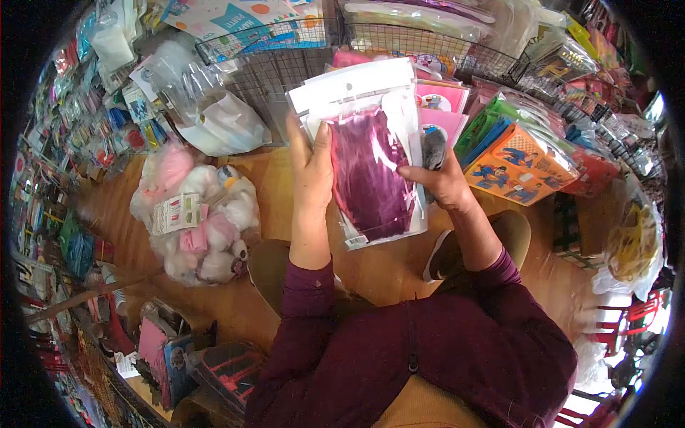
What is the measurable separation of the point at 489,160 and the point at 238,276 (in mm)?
905

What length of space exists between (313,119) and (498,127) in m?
0.43

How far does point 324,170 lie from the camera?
0.25 metres

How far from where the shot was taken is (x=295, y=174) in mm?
259

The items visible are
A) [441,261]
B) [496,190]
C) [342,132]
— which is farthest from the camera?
[441,261]

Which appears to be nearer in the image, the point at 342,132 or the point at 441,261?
the point at 342,132

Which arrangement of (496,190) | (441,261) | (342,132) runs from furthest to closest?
(441,261), (496,190), (342,132)

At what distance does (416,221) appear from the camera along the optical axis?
1.117 feet

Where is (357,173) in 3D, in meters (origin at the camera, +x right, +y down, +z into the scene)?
(0.015, -0.056, 0.276)

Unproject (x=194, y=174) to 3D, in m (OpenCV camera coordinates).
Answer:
(-0.628, -0.178, 0.743)

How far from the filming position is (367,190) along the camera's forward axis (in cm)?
29.0

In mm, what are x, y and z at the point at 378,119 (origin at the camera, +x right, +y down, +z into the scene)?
(39, -117, 242)

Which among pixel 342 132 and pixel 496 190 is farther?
pixel 496 190

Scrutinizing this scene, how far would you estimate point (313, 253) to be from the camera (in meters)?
0.30

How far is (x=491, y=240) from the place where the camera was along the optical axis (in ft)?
0.95

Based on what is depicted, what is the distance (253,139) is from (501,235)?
0.86 m

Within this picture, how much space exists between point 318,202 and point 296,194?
0.03m

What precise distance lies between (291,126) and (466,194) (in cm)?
24.7

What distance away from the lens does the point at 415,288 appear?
0.77 m

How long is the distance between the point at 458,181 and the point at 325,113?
190mm

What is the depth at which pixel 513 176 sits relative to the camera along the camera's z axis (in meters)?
0.49

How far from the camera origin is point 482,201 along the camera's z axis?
86.6cm
